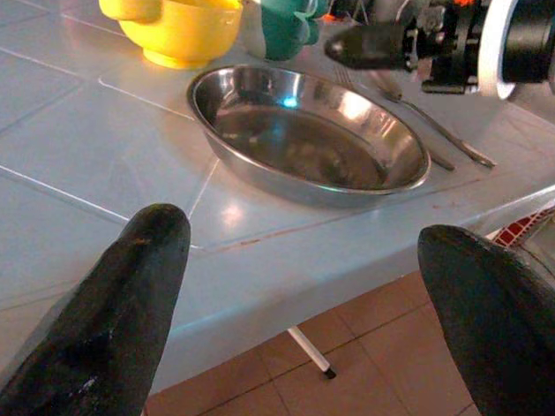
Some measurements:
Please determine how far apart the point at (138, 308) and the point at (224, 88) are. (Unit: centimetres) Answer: 22.8
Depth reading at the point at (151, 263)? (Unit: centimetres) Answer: 7.3
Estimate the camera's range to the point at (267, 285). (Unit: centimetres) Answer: 15.4
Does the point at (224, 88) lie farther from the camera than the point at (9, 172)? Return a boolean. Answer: true
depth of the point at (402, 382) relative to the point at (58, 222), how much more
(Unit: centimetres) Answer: 75.5
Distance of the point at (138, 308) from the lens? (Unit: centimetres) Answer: 6.6
